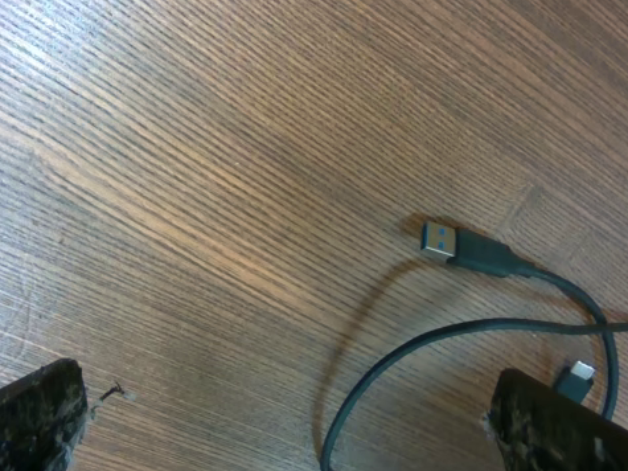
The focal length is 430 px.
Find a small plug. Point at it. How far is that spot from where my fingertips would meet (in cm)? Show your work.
Where the fingertips would meet: at (290, 387), depth ≈ 9.5 cm
Small plug: at (579, 380), depth ≈ 20.1 cm
Forward = object depth − fingertip depth = 20.1 − 9.5 = 10.6 cm
Right of the fingertips ≈ 13.6 cm
Down from the fingertips ≈ 3.5 cm
Total distance = √(forward² + right² + down²) = √(10.6² + 13.6² + 3.5²) = 17.6 cm
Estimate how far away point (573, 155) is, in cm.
17.5
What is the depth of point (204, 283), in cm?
16.3
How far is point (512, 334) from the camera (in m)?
0.192
